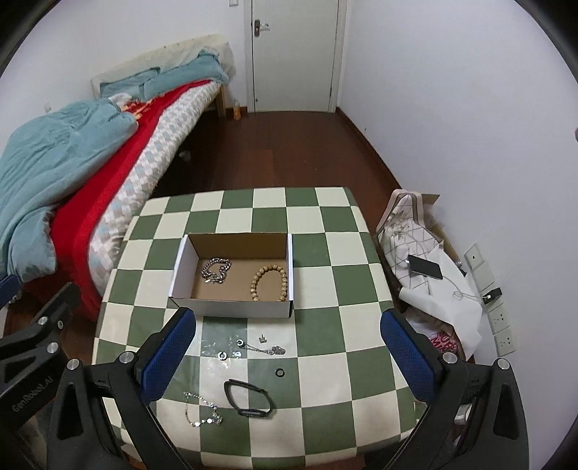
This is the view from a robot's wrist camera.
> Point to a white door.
(294, 54)
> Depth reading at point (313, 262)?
40.0 centimetres from the camera.
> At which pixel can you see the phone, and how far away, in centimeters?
(426, 269), 66.0 centimetres
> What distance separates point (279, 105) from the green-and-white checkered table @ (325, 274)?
Straight line: 215.6 centimetres.
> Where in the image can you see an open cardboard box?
(231, 307)
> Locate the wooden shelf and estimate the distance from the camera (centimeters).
This image doesn't seem to have a wooden shelf in it.
